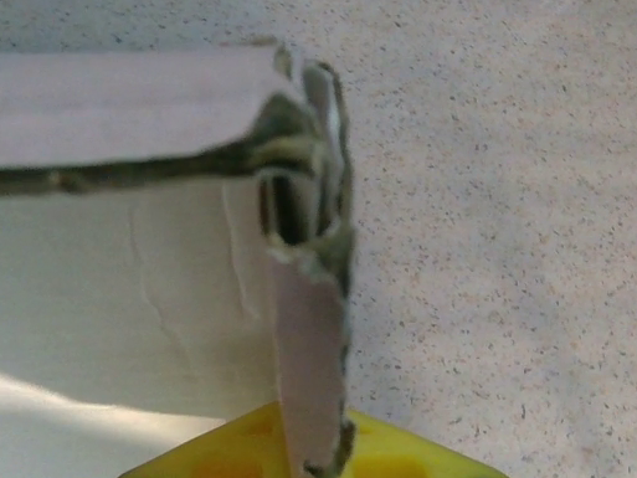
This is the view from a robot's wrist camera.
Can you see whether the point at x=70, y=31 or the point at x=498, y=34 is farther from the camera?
point at x=498, y=34
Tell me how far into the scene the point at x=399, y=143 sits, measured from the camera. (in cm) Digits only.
32
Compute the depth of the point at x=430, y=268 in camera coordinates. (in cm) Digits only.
29
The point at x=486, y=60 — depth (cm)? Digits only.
36
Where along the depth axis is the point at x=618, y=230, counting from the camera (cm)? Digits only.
34
